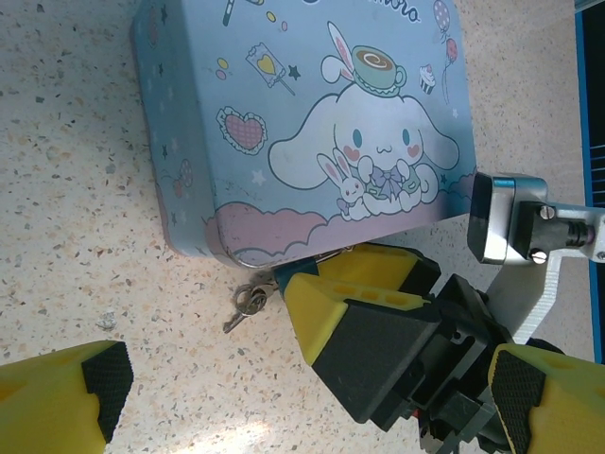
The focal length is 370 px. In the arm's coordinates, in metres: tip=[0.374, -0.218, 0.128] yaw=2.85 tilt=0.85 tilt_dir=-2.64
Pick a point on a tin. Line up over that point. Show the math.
Tin: pixel (284, 95)
Where the gripper would land: (165, 311)
Error right in the image ≈ 0.021 m
Error up in the image ≈ 0.092 m
Image right, in the arm's axes = (cos(yaw), sin(yaw)) = (cos(2.85), sin(2.85)) = (-0.958, 0.287)
Image up, in the arm's axes = (-sin(yaw), cos(yaw)) = (-0.287, -0.958)
Move = error right × image right + error up × image up = 0.021 × (-0.958, 0.287) + 0.092 × (-0.287, -0.958) = (-0.047, -0.082) m
Goal = tip + move = (0.374, -0.218) + (-0.047, -0.082) = (0.327, -0.300) m
Length of the move = √((-0.047)² + (-0.082)²) = 0.095 m
Lined up to begin with (within 0.02 m)? 0.095 ≥ 0.02, so no
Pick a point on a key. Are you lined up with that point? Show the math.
Key: pixel (248, 303)
Where the gripper would land: (165, 311)
Error right in the image ≈ 0.046 m
Error up in the image ≈ 0.001 m
Image right, in the arm's axes = (cos(yaw), sin(yaw)) = (cos(2.85), sin(2.85)) = (-0.958, 0.287)
Image up, in the arm's axes = (-sin(yaw), cos(yaw)) = (-0.287, -0.958)
Move = error right × image right + error up × image up = 0.046 × (-0.958, 0.287) + 0.001 × (-0.287, -0.958) = (-0.044, 0.012) m
Goal = tip + move = (0.374, -0.218) + (-0.044, 0.012) = (0.330, -0.206) m
Length of the move = √((-0.044)² + 0.012²) = 0.046 m
Lined up (within 0.02 m)? 0.046 ≥ 0.02, so no
